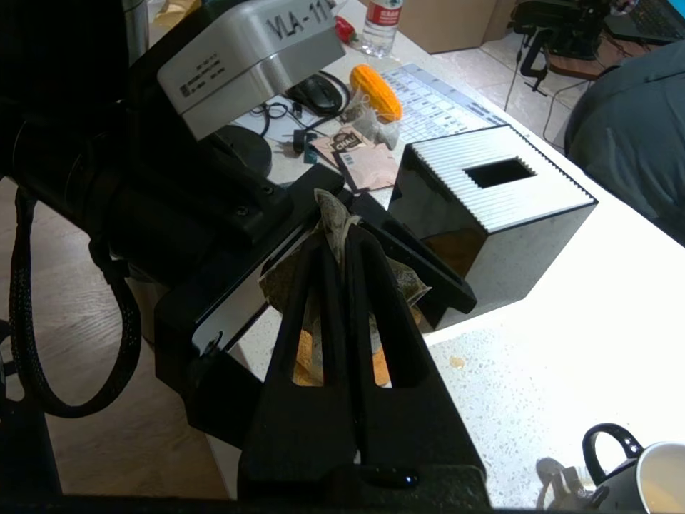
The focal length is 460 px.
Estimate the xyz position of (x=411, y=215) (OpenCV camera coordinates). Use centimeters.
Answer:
(7.0, -4.3, 48.8)

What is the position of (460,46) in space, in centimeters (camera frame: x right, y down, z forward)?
(53.4, -96.5, 214.3)

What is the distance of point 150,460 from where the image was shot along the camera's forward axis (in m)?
1.132

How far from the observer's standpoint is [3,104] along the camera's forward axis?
0.606 feet

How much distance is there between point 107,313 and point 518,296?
1282 millimetres

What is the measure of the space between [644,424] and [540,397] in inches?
3.97

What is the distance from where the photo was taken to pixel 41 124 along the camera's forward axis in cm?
18.9

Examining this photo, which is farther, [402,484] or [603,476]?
[603,476]

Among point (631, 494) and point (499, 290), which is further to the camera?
point (499, 290)

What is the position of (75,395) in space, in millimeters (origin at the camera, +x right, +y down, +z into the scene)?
(-749, 388, 1208)

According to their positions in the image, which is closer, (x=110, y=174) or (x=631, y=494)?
(x=110, y=174)

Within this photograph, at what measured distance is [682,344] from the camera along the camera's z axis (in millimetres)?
544

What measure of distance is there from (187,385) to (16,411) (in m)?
0.393

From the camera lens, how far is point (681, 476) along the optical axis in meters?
0.357

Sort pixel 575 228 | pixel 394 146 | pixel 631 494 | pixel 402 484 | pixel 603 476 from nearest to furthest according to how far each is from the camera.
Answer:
pixel 402 484, pixel 631 494, pixel 603 476, pixel 575 228, pixel 394 146

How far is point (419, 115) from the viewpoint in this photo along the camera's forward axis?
79.3 cm

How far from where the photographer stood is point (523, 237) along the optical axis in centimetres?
42.8

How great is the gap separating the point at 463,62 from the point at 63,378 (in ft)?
6.570

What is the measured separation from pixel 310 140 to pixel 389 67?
0.295 meters

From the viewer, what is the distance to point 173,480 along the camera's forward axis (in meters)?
1.111

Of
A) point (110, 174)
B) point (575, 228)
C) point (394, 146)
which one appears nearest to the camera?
point (110, 174)

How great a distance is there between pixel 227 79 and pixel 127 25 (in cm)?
6.4

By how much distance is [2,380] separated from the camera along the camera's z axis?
443 mm
